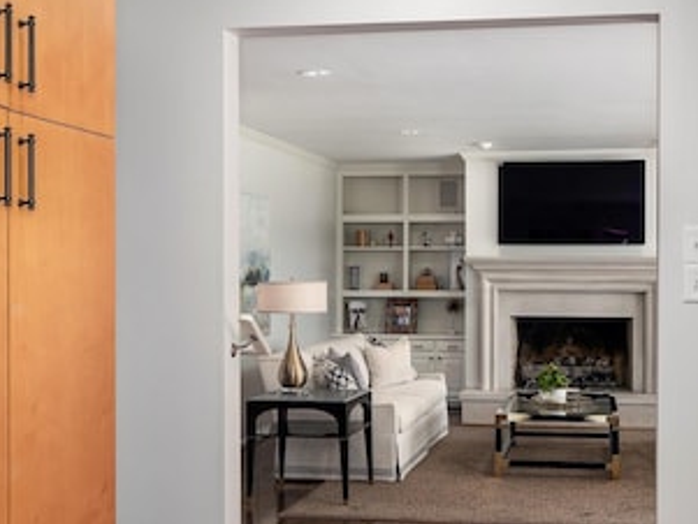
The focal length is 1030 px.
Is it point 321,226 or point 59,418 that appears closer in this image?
point 59,418

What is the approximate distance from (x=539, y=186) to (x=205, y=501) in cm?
615

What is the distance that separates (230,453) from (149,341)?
498mm

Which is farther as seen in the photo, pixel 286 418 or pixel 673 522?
pixel 286 418

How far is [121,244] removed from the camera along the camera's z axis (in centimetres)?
385

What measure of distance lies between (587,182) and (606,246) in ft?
2.00

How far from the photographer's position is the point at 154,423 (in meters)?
3.81

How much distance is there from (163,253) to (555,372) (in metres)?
3.98

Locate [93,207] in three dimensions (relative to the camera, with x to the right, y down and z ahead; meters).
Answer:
(-0.62, -0.13, 2.60)

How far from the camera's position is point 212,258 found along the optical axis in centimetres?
377

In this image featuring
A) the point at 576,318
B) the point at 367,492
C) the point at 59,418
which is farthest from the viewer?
the point at 576,318

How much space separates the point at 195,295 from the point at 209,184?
402 mm

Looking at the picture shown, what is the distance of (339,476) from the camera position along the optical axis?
6.47 m

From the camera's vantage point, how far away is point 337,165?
1070cm

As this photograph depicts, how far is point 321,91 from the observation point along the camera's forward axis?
666 cm

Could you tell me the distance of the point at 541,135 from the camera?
8331mm

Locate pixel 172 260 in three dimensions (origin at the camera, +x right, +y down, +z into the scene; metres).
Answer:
(-0.63, 0.00, 3.80)

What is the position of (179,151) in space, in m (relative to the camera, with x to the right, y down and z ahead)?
(-0.60, -0.40, 3.81)

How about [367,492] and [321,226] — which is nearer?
[367,492]

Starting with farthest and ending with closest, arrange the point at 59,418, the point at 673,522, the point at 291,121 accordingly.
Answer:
1. the point at 291,121
2. the point at 673,522
3. the point at 59,418

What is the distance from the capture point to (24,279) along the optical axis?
2.30 meters

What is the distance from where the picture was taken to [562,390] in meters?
7.04

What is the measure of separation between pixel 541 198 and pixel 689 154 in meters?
5.95
